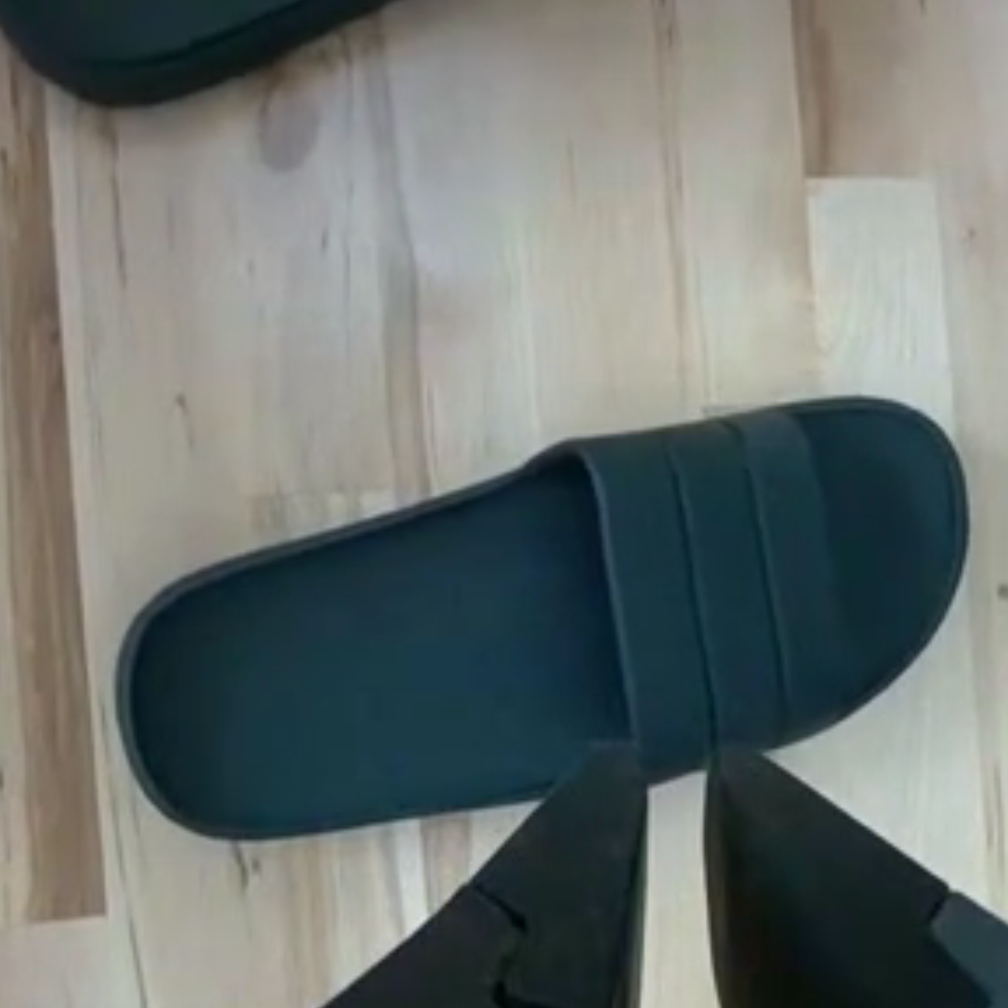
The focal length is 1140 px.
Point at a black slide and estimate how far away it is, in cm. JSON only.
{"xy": [670, 596], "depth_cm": 28.5}
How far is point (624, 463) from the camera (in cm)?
28.2
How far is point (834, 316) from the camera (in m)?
0.355
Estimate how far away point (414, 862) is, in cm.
33.0
